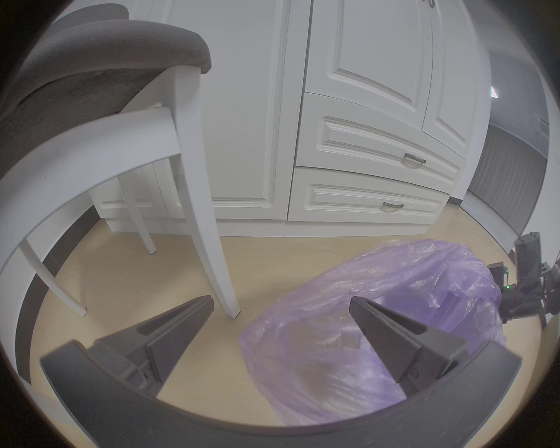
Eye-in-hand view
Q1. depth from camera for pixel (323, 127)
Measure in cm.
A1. 32.3 cm

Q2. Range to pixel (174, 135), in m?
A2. 0.091 m

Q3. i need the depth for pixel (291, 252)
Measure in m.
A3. 0.500 m

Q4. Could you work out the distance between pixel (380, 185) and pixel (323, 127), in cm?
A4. 27.3 cm

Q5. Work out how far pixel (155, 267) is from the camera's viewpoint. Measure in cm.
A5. 38.8 cm

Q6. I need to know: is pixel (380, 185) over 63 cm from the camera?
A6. nope

